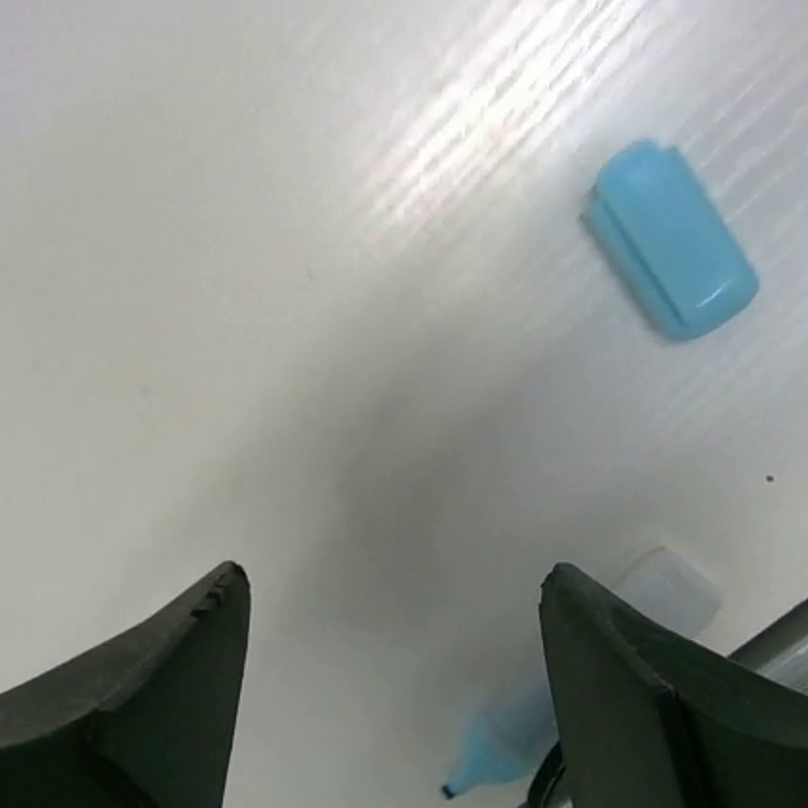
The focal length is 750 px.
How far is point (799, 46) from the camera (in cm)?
15.7
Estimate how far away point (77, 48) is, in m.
0.178
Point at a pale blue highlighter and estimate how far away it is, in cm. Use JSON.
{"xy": [652, 218], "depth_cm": 15.8}
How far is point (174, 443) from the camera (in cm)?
20.8
